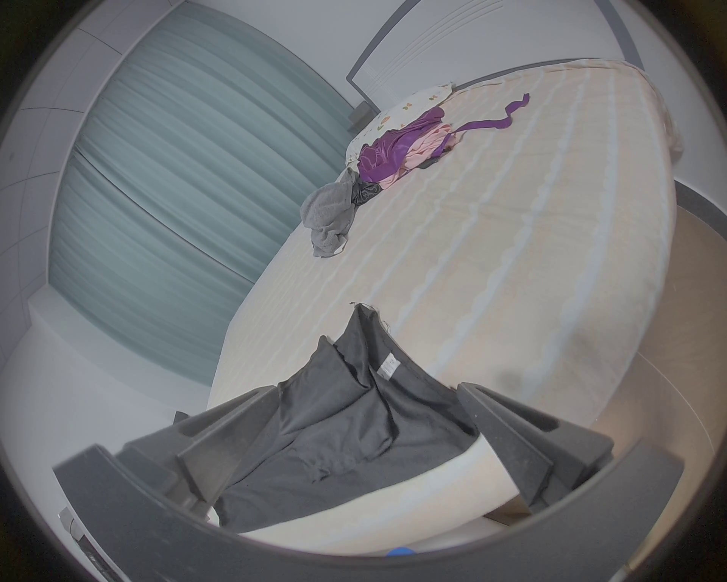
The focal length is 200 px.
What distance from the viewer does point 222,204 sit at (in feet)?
4.143

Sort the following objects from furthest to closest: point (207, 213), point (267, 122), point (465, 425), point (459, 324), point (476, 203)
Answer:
point (207, 213), point (267, 122), point (476, 203), point (459, 324), point (465, 425)

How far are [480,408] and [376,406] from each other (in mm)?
134

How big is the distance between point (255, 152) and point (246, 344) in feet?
4.589

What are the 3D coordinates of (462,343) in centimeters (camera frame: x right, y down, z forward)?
(9.1, 4.8, 16.7)

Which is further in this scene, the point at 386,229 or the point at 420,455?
the point at 386,229

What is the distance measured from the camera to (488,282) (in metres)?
0.176

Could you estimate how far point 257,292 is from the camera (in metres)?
1.067

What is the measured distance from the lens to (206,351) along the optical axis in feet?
5.703

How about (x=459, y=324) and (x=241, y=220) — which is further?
(x=241, y=220)

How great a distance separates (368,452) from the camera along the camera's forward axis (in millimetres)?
153

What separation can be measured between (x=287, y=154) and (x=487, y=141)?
1.504 meters

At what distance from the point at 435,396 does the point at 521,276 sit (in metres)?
0.135

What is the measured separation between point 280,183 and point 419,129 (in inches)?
51.96

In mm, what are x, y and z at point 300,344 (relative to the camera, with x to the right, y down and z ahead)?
(-127, 106, 378)

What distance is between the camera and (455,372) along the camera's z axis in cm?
15.7

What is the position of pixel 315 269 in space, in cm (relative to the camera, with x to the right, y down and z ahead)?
(-13.2, -6.0, 52.8)

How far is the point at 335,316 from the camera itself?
1.111ft

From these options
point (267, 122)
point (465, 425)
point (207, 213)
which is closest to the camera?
point (465, 425)

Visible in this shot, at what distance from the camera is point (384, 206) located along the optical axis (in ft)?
1.425

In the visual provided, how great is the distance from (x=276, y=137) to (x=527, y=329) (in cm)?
178.2

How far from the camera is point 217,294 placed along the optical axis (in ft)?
5.102
